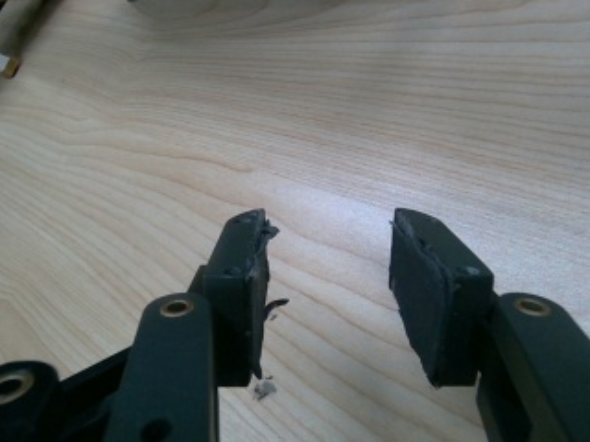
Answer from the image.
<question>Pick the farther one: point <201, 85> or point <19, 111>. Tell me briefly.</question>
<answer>Point <19, 111>.</answer>
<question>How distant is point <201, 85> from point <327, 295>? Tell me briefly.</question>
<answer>14.2 cm or so.</answer>
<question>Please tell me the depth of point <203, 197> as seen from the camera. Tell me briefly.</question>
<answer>Roughly 18.6 cm from the viewpoint.</answer>
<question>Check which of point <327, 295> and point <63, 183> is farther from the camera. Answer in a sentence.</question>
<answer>My answer is point <63, 183>.</answer>
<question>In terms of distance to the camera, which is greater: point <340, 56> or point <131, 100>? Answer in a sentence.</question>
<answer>Point <131, 100> sits farther back.</answer>
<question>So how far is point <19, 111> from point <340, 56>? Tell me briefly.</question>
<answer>About 28.9 cm, straight-line.</answer>
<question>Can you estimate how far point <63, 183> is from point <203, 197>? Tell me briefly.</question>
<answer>Roughly 12.3 cm in a straight line.</answer>
